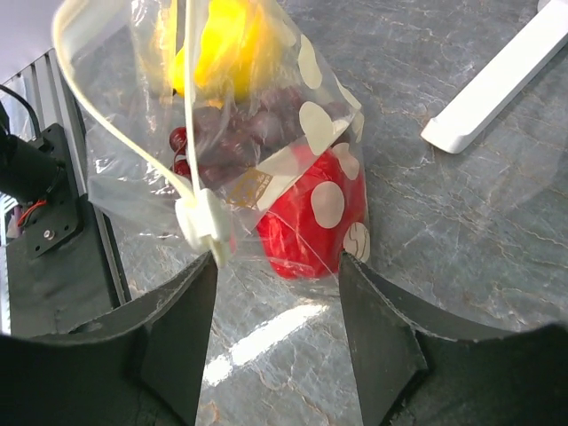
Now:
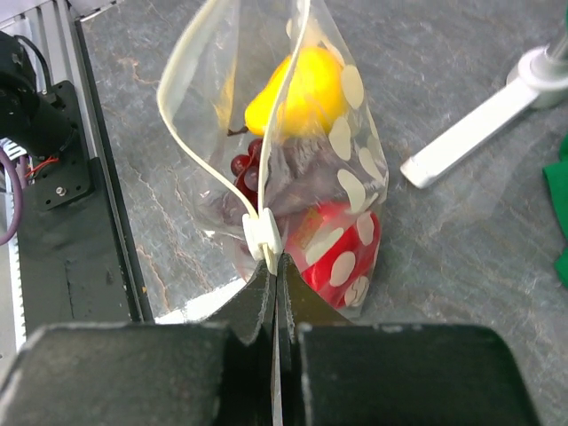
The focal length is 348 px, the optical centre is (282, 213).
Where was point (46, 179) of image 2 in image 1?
[36, 225]
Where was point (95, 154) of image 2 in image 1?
[84, 191]
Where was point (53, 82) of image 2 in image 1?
[43, 128]
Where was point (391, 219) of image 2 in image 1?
[422, 200]
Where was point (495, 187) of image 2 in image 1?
[554, 135]
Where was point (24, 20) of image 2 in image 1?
[19, 79]
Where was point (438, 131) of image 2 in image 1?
[462, 86]
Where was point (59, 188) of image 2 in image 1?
[47, 231]
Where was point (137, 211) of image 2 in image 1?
[127, 243]
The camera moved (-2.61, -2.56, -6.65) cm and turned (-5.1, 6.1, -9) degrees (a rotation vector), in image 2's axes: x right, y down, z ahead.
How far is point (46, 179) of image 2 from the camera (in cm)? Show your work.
Match in image 1: (36, 225)
Lens distortion: small
Without the rotation = (36, 225) rotated by (5.1, -6.1, 9) degrees = (-22, 148)
Shift in x = -22 − 46 = -68 px
Pixels from centre = -22 − 282 = -304 px
Depth = (focal length × move right − pixels from centre × move ahead) ÷ shift = (348 × (-2.61) − (-304) × (-6.65)) ÷ (-68) = (-908.28 − 2021.6) ÷ (-68) = -2929.88 ÷ (-68) = 43.1 cm
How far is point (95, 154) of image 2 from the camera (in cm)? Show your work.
Match in image 1: (84, 191)
Lens distortion: small
Without the rotation = (84, 191) rotated by (5.1, -6.1, 9) degrees = (37, 120)
Shift in x = 37 − 95 = -58 px
Pixels from centre = 37 − 282 = -245 px
Depth = (focal length × move right − pixels from centre × move ahead) ÷ shift = (348 × (-2.61) − (-245) × (-6.65)) ÷ (-58) = (-908.28 − 1629.25) ÷ (-58) = -2537.53 ÷ (-58) = 43.8 cm
